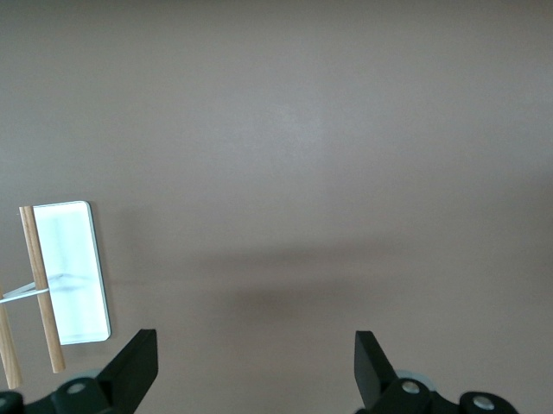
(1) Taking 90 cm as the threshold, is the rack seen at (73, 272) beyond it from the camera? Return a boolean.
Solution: False
